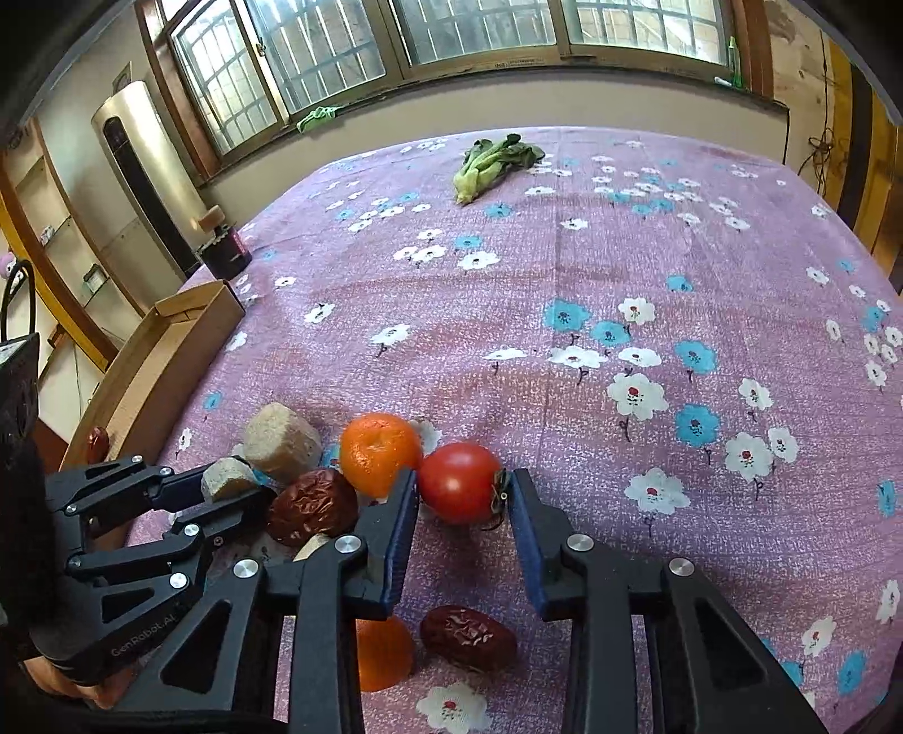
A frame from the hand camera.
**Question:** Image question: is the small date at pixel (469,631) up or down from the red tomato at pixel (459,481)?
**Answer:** Down.

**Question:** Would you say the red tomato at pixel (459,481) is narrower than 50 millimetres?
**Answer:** Yes.

